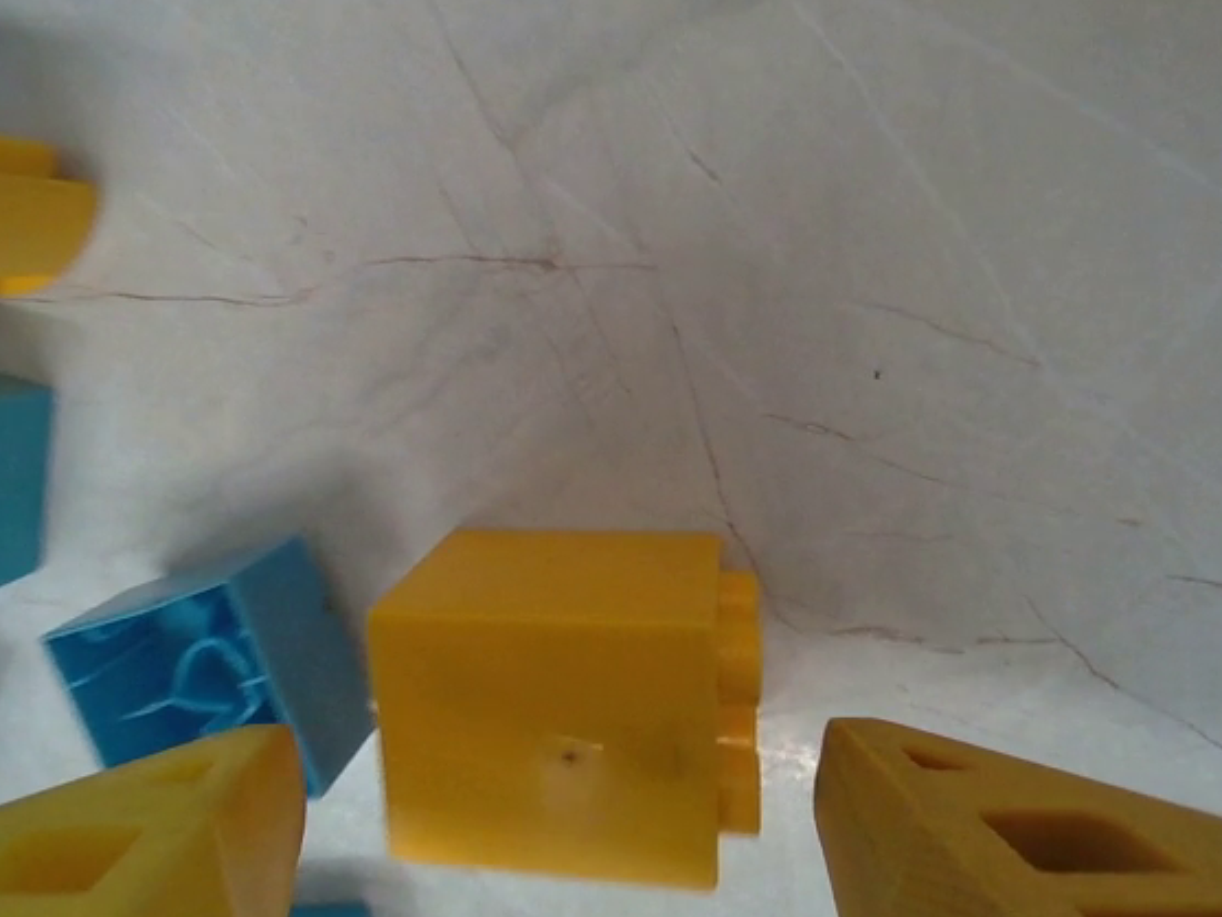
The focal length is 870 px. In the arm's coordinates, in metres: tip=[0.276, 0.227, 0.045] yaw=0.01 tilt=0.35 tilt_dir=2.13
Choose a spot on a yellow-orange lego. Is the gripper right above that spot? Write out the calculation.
Yellow-orange lego: pixel (569, 678)
Going straight down, the gripper lands at: (558, 765)
Error right in the image ≈ 0.002 m
Error up in the image ≈ 0.010 m
Image right, in the arm's axes = (cos(yaw), sin(yaw)) = (cos(0.01), sin(0.01)) = (1.000, 0.010)
Image up, in the arm's axes = (-sin(yaw), cos(yaw)) = (-0.010, 1.000)
Move = error right × image right + error up × image up = 0.002 × (1.000, 0.010) + 0.010 × (-0.010, 1.000) = (0.002, 0.010) m
Goal = tip + move = (0.276, 0.227) + (0.002, 0.010) = (0.278, 0.237) m
Length of the move = √(0.002² + 0.010²) = 0.010 m
Lined up (within 0.02 m)? 0.010 < 0.02, so yes
